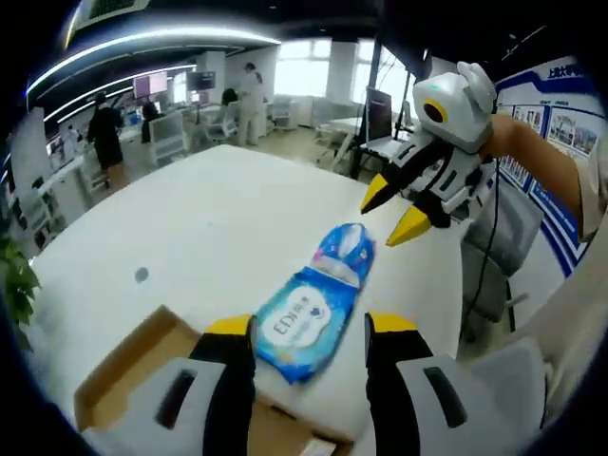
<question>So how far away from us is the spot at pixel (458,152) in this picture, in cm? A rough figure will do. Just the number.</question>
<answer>15</answer>
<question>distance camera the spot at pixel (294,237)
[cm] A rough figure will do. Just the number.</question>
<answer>45</answer>
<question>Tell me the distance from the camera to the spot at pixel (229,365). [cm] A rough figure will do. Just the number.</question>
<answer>6</answer>
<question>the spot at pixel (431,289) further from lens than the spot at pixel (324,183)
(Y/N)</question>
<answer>N</answer>
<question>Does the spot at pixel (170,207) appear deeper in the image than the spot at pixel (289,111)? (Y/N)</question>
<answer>N</answer>
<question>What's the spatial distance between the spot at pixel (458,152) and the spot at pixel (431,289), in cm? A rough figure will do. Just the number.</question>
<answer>31</answer>
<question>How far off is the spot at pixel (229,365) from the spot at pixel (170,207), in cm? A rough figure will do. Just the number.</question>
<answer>59</answer>
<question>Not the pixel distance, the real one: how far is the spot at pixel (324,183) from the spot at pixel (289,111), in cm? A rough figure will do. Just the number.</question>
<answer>428</answer>
